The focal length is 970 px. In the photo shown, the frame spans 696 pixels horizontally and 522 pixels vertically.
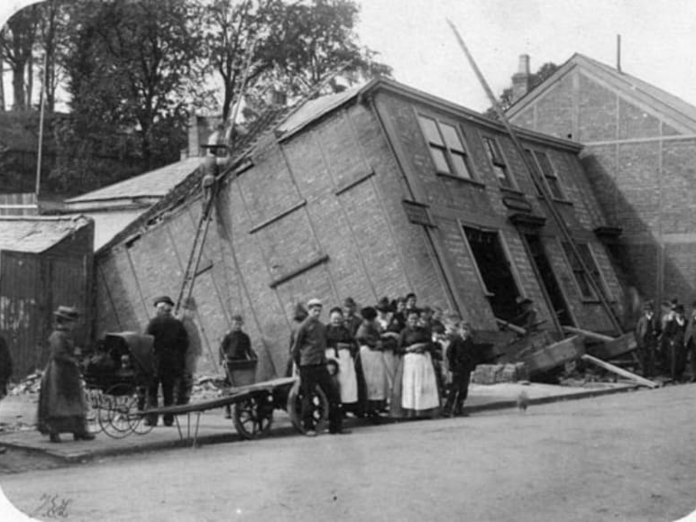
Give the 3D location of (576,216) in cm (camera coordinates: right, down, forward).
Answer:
(559, -108, 2381)

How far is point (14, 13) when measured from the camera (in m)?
9.83

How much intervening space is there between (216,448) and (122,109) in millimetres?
4447

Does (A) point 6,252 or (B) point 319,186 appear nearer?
(A) point 6,252

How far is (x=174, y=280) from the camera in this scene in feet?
64.0

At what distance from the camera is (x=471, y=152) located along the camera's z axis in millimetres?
21568

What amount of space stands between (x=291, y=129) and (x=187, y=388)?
741 centimetres

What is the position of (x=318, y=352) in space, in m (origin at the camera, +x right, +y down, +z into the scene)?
(-0.38, 1.18, 12.63)

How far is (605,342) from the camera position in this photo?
20.4 m

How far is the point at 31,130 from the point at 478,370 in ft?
32.7

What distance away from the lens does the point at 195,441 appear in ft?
37.9

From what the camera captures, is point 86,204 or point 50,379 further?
point 86,204

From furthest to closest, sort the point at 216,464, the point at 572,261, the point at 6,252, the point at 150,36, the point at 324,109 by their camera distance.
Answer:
the point at 572,261
the point at 324,109
the point at 6,252
the point at 150,36
the point at 216,464

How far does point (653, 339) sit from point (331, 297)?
6766 millimetres

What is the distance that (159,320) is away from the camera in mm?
13439

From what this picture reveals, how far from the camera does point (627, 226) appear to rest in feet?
73.2

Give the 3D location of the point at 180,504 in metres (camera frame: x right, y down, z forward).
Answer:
(-1.41, 2.06, 8.23)

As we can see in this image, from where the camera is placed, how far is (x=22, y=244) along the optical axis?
1652 centimetres

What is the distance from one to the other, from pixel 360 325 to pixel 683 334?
8471 mm

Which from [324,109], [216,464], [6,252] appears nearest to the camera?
[216,464]

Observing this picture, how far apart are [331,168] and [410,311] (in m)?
5.40

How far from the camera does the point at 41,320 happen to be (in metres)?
14.3

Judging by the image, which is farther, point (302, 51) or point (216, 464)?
point (302, 51)
